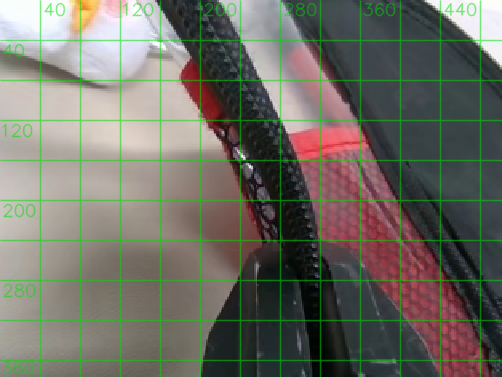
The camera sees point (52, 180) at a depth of one hundred sixty-two millimetres.
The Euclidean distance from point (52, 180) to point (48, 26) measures fifty-three millimetres.
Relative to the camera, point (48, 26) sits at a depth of one hundred sixty-two millimetres.
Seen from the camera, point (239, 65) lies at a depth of sixty-seven millimetres.
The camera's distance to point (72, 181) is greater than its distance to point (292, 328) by one hundred millimetres.
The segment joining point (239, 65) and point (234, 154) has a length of twenty-four millimetres.
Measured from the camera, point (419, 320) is one hundred twenty-four millimetres away.
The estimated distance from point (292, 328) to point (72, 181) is one hundred twenty-four millimetres.
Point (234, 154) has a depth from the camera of eighty-nine millimetres.
